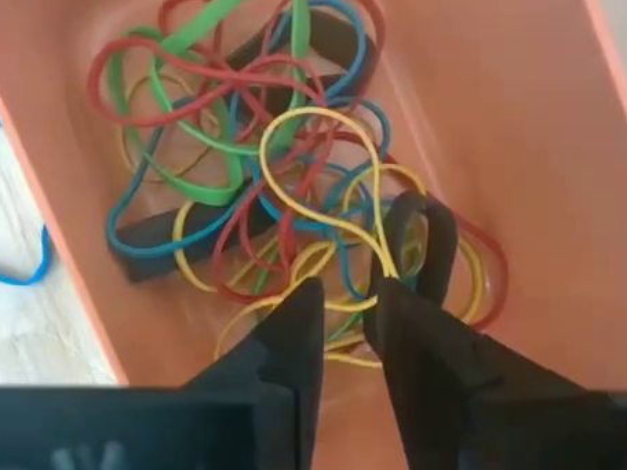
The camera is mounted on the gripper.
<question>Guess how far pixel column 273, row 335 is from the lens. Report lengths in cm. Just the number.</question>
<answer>7.6</answer>
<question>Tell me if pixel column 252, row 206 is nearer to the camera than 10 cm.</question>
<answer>no</answer>
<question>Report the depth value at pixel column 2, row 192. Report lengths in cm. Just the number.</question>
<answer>16.7</answer>
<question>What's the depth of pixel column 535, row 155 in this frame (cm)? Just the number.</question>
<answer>13.2</answer>
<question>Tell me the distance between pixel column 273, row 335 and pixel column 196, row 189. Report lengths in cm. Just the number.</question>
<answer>8.2</answer>
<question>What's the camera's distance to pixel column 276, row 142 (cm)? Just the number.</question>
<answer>13.8</answer>
